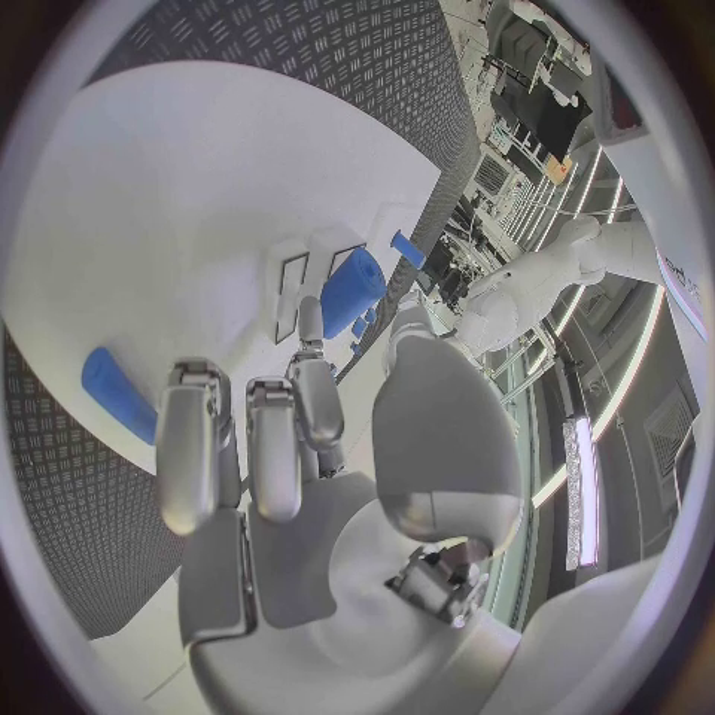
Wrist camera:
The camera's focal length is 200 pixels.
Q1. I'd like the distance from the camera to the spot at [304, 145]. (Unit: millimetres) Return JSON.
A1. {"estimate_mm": 71}

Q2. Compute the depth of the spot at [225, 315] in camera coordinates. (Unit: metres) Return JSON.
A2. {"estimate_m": 0.091}

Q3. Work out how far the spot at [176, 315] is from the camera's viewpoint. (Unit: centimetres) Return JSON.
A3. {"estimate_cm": 6.6}

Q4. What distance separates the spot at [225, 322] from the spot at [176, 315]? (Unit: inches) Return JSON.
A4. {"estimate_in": 1.2}

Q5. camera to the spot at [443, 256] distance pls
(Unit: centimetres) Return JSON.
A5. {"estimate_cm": 160.6}

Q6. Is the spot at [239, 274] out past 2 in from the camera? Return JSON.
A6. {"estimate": true}

